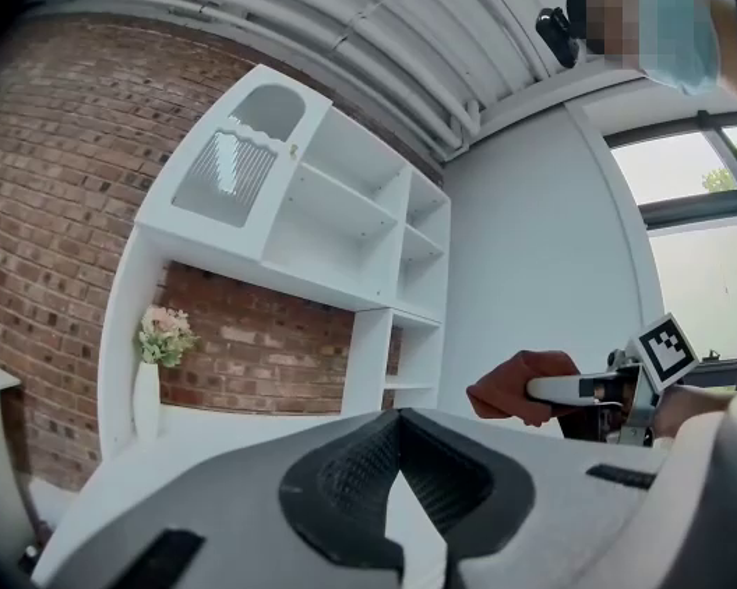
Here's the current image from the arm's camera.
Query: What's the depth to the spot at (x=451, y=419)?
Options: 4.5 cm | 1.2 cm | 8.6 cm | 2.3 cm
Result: 8.6 cm
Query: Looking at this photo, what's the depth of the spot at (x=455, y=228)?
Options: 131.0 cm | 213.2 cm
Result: 131.0 cm
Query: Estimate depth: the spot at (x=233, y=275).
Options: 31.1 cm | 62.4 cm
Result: 62.4 cm
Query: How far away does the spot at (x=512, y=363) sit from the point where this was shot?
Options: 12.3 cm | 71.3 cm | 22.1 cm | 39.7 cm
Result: 22.1 cm
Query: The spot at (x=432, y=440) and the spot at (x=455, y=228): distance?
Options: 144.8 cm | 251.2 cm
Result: 144.8 cm
